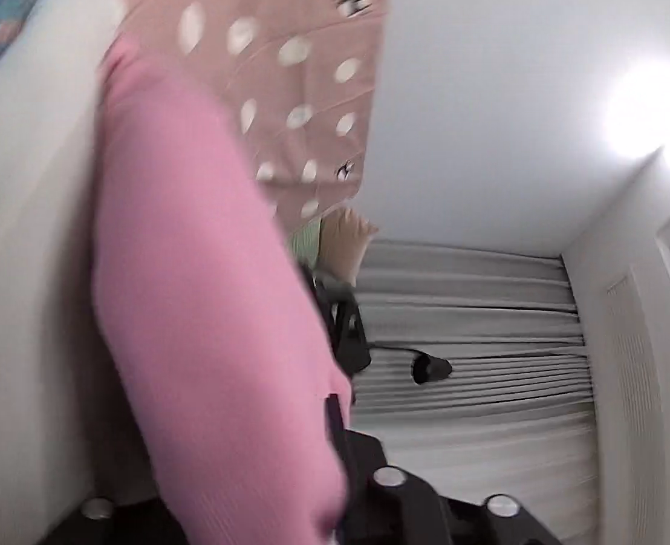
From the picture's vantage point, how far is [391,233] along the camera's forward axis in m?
1.786

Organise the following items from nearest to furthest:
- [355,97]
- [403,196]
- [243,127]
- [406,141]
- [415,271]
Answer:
[243,127] → [355,97] → [406,141] → [403,196] → [415,271]

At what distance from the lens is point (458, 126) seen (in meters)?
1.196

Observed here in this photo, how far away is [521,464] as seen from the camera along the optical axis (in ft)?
4.826

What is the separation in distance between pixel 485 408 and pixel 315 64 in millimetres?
1538

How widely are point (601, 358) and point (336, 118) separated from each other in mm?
1836

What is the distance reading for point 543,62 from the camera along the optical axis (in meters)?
0.922

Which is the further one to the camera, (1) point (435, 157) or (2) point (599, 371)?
(2) point (599, 371)

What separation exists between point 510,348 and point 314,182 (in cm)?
127.9

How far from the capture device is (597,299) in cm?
172.0

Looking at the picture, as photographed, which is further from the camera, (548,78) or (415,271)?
(415,271)

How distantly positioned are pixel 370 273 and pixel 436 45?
3.718ft

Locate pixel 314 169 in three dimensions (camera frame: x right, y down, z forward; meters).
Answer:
(-0.055, -0.304, 1.069)

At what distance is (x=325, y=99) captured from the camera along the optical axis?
883 millimetres

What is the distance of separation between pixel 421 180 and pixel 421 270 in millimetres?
542

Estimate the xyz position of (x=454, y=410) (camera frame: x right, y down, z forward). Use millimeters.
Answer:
(547, 602, 1540)

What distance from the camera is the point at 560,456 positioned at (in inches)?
58.95

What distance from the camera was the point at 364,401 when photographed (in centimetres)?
151.9

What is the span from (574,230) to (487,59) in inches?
50.55

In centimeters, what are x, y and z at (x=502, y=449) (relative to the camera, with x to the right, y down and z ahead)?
(81.1, 80.0, 149.3)

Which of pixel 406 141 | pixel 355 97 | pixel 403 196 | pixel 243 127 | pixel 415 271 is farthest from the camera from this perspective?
pixel 415 271

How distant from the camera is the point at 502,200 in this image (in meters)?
1.576

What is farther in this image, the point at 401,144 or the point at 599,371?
the point at 599,371
